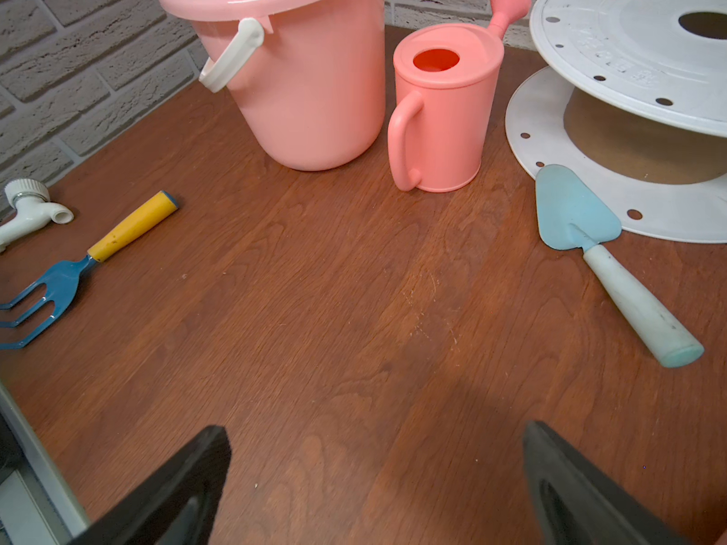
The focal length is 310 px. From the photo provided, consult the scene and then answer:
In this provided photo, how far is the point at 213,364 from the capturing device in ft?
0.931

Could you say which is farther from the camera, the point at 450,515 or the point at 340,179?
the point at 340,179

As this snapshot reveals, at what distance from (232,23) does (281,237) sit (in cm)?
17.7

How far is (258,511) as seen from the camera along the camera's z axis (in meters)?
0.222

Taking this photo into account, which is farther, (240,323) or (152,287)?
(152,287)

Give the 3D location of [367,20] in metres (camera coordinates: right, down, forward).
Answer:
(0.005, -0.210, 0.270)

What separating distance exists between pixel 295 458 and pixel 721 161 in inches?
17.66

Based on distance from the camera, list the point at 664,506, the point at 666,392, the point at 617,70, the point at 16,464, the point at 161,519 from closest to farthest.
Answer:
the point at 161,519 → the point at 664,506 → the point at 666,392 → the point at 617,70 → the point at 16,464

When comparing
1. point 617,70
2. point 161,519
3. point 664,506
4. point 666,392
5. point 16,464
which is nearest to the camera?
point 161,519

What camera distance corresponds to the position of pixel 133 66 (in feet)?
1.815

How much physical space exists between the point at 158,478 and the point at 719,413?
1.066 feet

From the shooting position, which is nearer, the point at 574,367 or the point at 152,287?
the point at 574,367

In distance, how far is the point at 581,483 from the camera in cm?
6.7

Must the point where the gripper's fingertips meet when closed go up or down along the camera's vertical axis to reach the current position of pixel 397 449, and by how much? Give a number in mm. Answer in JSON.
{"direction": "down", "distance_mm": 72}

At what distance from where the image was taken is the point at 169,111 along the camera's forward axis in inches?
19.99

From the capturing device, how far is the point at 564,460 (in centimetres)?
7.3

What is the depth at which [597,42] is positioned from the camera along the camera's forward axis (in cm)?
26.0

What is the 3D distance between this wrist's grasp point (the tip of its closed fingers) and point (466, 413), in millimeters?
159

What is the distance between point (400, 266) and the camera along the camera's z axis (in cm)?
30.0

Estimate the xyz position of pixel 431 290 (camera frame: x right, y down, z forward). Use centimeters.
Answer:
(6.4, 1.5, 28.2)

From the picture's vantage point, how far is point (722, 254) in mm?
253

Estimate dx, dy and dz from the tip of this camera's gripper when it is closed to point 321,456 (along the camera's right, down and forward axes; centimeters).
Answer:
(-3.6, 7.9, 13.7)

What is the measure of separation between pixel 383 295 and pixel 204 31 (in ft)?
0.838

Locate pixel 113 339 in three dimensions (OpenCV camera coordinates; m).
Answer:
(-0.245, 0.061, 0.314)

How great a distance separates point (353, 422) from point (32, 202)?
0.486 m

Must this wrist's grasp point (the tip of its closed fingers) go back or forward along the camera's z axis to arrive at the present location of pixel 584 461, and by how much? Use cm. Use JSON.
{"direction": "back", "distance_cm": 2.3}

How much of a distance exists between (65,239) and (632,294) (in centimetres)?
60.4
